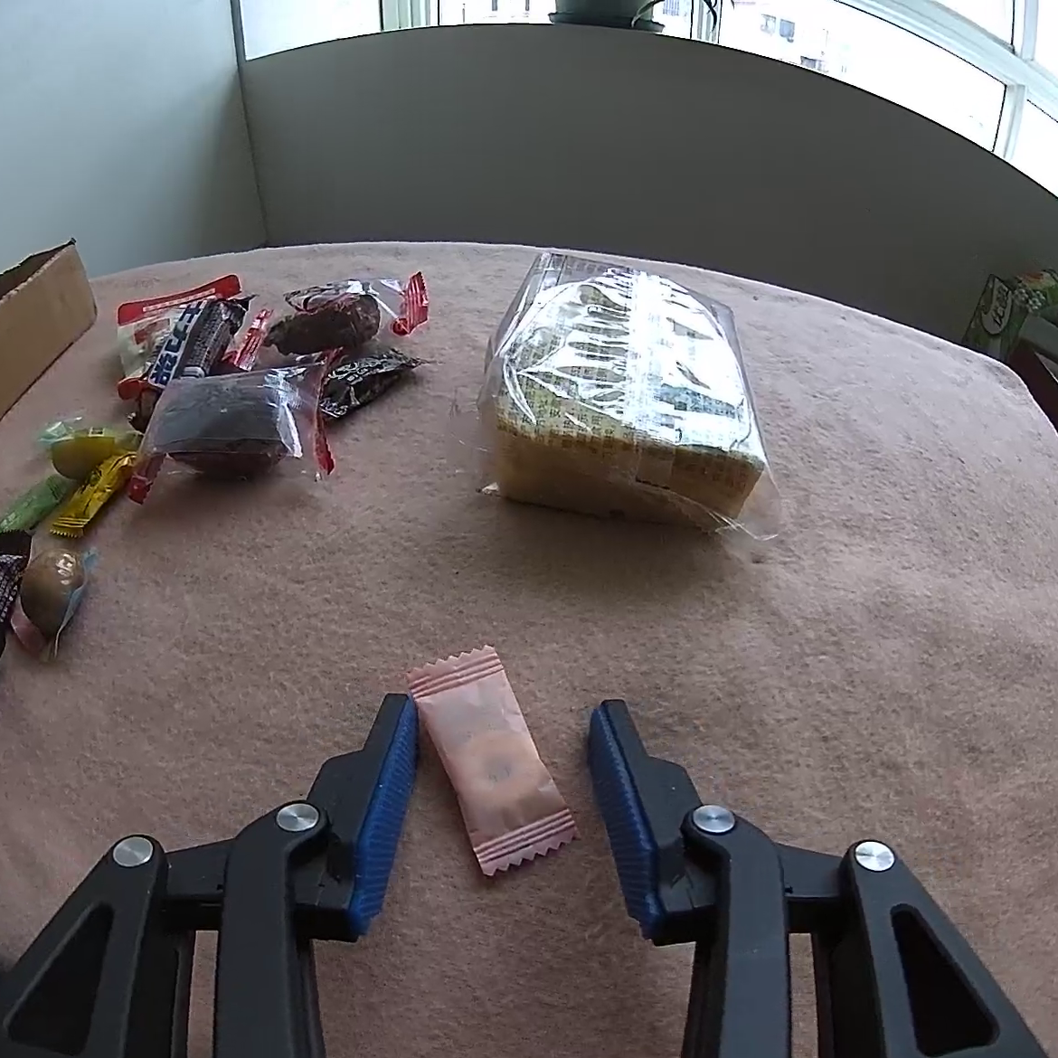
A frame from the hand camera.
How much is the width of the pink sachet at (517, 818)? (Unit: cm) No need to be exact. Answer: 2 cm
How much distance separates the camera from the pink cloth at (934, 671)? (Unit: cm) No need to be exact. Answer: 12 cm
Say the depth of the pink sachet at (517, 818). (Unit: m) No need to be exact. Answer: 0.11 m
